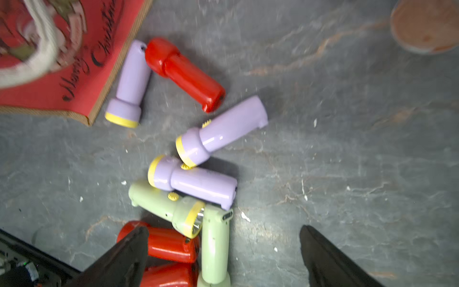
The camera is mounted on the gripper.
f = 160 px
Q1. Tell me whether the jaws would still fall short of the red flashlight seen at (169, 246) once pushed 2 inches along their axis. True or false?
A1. true

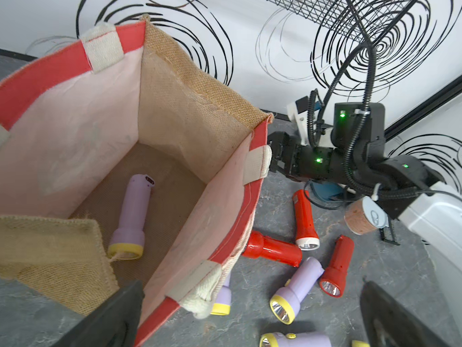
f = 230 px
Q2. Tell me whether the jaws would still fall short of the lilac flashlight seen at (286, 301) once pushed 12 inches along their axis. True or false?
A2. false

